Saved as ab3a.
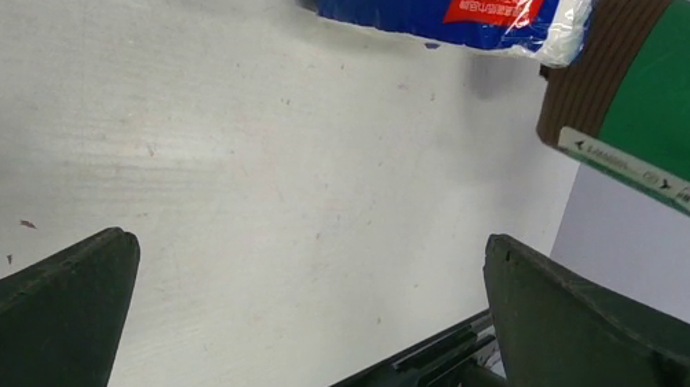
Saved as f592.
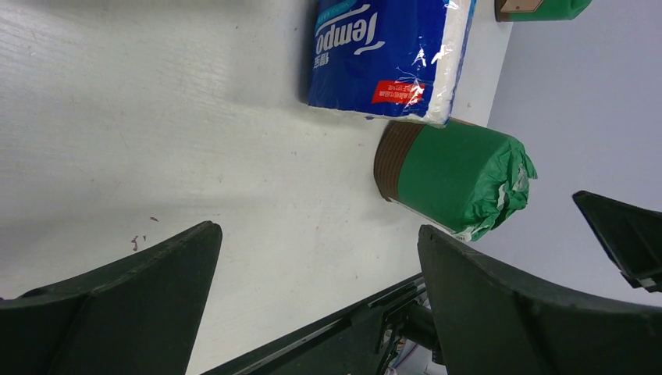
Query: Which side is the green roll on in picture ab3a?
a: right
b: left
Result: a
